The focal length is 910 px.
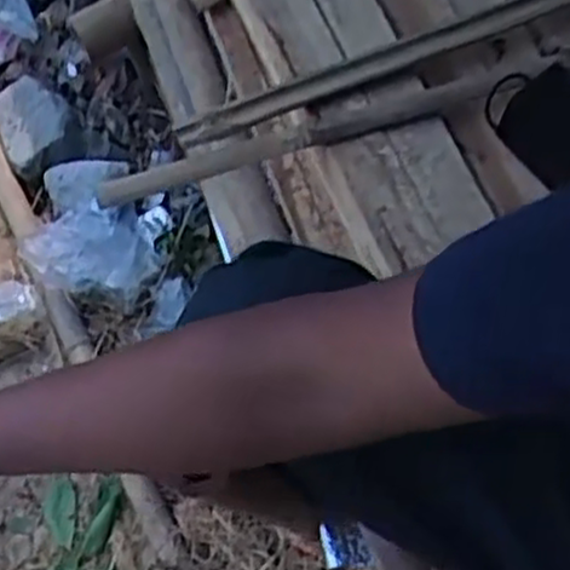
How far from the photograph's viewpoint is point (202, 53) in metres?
1.04

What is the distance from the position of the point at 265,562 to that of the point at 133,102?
0.93m

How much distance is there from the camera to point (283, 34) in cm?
81.9

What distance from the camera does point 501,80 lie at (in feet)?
2.58

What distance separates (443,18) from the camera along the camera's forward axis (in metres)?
0.83

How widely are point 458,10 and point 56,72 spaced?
4.002 feet

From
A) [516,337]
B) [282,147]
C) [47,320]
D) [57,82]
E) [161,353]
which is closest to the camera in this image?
[516,337]

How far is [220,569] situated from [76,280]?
1.852 ft

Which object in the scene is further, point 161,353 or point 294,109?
point 294,109

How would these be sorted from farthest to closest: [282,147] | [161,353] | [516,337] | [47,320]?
[47,320], [282,147], [161,353], [516,337]

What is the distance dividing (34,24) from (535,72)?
140.4 cm

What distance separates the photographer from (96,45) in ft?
4.09

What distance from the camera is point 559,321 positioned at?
0.32 meters

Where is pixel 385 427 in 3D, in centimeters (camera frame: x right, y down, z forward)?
(4.6, 6.5, 41.3)

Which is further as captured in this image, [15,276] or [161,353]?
[15,276]

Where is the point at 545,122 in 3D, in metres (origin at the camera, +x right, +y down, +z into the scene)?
(0.224, -0.139, 0.790)

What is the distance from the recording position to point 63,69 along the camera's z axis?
1862mm

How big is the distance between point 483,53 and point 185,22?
0.37m

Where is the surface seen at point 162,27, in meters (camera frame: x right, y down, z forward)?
(-0.143, -0.301, 1.092)

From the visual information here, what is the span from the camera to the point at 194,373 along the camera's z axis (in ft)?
1.40

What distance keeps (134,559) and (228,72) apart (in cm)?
84.1

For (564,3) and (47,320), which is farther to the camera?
(47,320)

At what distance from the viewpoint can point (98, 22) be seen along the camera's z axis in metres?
1.20
